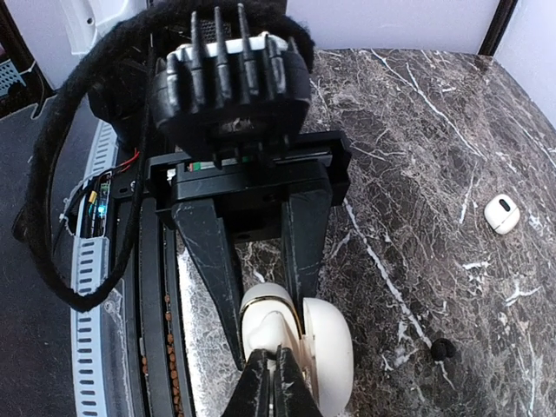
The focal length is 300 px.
The surface at (248, 298) is at a depth of 11.1 centimetres.
The surface at (382, 240) is at a depth of 29.6 centimetres.
The surface at (399, 42) is at a depth of 53.2 centimetres.
The surface at (107, 226) is at a depth of 30.9 centimetres.
The surface at (168, 271) is at a depth of 28.4 centimetres.
The surface at (57, 386) is at a depth of 21.6 centimetres.
